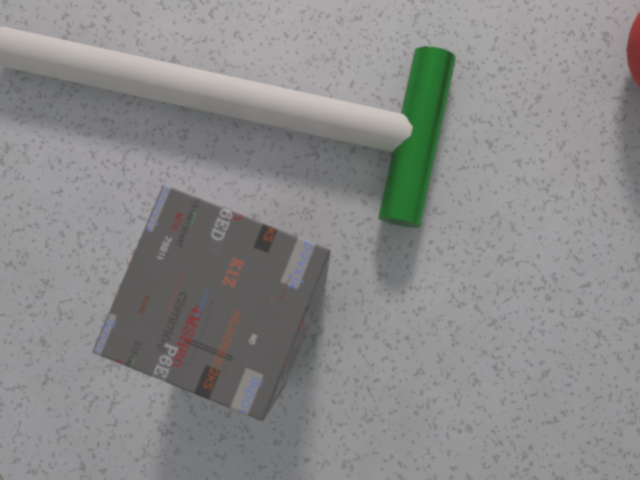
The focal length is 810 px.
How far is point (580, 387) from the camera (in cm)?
50.3
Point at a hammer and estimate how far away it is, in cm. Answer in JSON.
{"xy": [270, 105], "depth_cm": 49.8}
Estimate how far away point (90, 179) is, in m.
0.518
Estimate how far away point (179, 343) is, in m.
0.310
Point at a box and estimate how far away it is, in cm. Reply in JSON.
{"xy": [215, 303], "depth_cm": 31.1}
